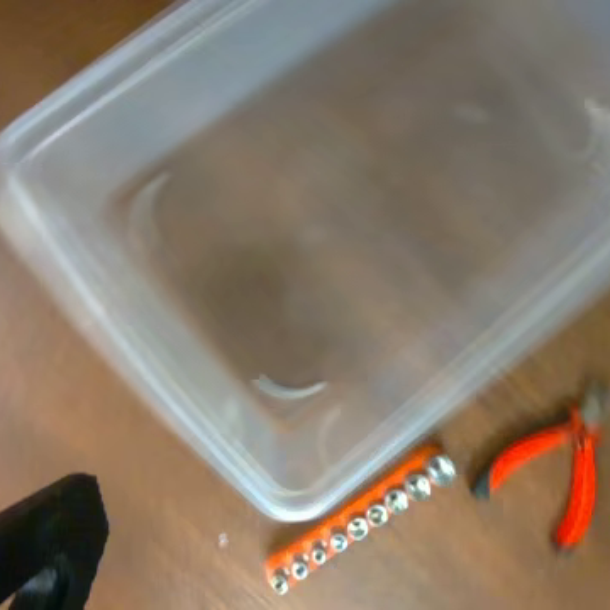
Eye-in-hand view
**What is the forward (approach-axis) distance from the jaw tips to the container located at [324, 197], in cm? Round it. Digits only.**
24

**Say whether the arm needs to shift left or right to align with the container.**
left

